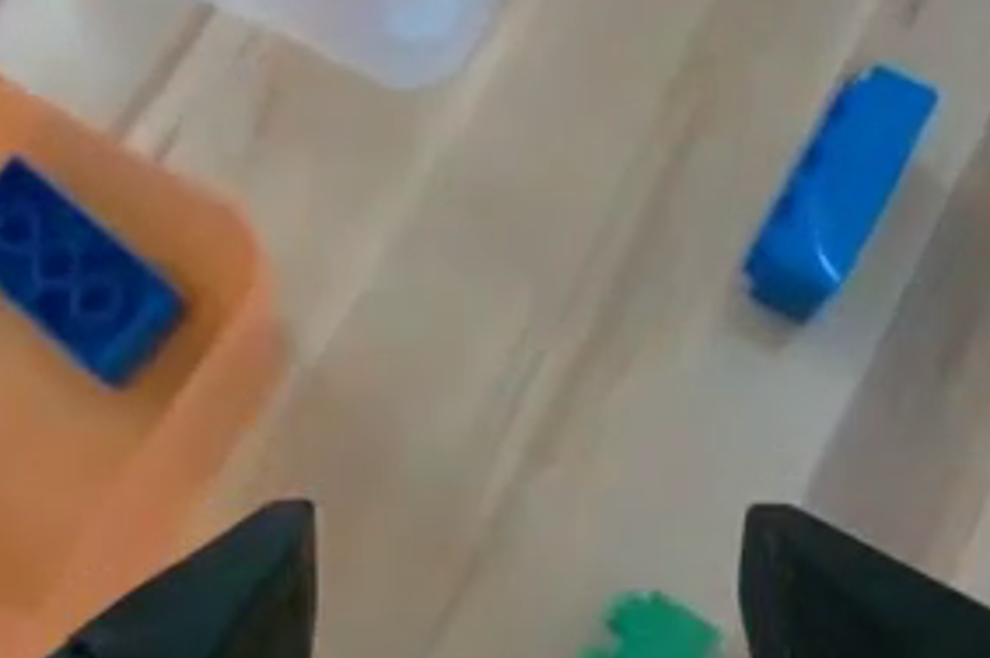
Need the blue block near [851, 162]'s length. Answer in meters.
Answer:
around 0.07 m
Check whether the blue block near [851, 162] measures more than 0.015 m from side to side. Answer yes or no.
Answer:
yes
